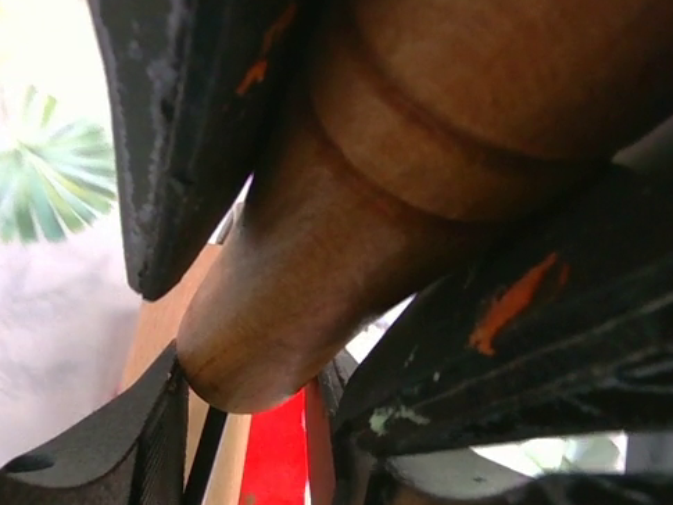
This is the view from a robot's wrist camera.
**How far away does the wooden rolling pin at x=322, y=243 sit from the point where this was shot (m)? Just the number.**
0.06

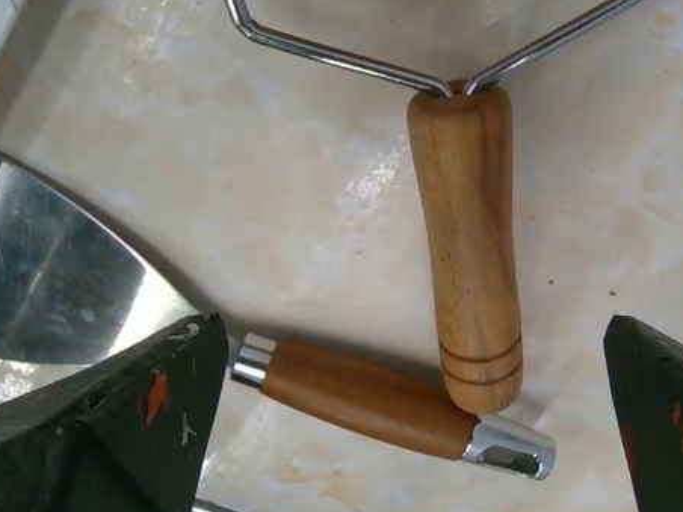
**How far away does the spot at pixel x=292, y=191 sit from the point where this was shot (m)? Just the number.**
0.22

